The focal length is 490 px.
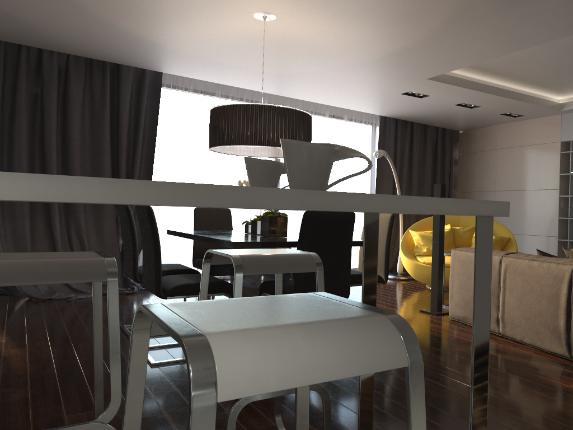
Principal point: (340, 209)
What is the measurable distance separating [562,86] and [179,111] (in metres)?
4.94

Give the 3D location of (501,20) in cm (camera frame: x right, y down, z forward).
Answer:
(127, -148, 387)

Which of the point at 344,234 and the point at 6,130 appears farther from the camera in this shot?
the point at 6,130

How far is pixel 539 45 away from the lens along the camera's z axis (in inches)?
194

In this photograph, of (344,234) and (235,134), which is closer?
(344,234)

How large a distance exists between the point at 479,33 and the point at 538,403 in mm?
2961

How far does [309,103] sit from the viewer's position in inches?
295

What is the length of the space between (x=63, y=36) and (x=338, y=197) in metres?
4.63

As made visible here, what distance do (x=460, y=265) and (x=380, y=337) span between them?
3.81 meters

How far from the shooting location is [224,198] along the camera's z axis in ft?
2.91

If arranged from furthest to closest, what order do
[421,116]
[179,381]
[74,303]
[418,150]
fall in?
[418,150] > [421,116] > [74,303] > [179,381]

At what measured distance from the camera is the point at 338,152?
3.84 ft

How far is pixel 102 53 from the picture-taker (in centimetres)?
501

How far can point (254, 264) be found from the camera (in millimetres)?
1690

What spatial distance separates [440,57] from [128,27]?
9.41 ft

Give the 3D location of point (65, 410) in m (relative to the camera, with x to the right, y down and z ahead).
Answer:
(-1.28, 0.93, 2.29)

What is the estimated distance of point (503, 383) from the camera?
2.84 metres

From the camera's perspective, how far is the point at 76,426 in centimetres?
136

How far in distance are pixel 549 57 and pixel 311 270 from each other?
4604mm

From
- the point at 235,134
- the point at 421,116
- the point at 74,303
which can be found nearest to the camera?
the point at 235,134

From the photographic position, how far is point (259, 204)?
925mm

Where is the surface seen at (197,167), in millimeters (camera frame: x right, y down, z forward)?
(-1861, -558, 6391)

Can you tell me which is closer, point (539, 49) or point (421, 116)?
point (539, 49)
